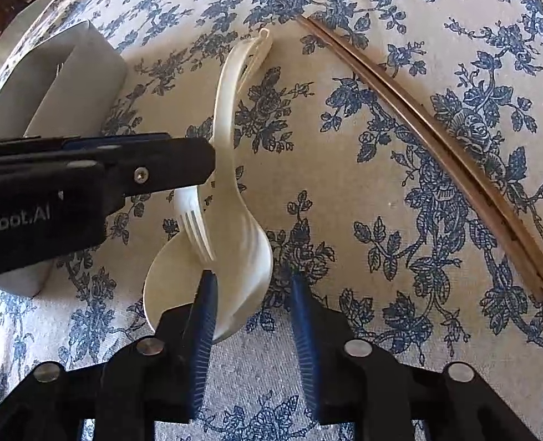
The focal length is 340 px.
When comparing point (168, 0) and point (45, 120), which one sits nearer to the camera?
point (45, 120)

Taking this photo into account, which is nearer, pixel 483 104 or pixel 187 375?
pixel 187 375

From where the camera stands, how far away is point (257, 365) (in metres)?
0.127

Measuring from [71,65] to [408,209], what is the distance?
22.0 centimetres

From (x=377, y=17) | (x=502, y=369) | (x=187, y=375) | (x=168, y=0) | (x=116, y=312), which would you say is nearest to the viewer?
(x=187, y=375)

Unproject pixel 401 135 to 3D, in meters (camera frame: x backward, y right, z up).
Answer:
(-0.144, 0.059, 0.038)

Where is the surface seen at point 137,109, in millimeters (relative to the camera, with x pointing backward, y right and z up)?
(-214, -92, 76)

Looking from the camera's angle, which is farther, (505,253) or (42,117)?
(42,117)

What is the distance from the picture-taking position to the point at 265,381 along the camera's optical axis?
0.403 ft

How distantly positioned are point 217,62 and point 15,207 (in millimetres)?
189

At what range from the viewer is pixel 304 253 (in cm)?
13.9

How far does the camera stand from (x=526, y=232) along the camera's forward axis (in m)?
0.107

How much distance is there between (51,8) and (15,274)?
615 millimetres

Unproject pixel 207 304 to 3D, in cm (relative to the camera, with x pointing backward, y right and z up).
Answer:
(-9.9, -1.9, -2.5)

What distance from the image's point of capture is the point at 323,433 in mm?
108

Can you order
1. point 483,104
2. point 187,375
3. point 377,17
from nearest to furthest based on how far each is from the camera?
point 187,375, point 483,104, point 377,17

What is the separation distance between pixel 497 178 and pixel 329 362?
10.7cm

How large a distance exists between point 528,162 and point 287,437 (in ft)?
0.497

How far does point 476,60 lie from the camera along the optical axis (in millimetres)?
145

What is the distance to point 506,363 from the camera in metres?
0.096

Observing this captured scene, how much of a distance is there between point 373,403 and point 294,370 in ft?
0.213

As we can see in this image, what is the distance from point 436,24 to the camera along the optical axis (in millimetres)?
162

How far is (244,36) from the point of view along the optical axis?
208mm
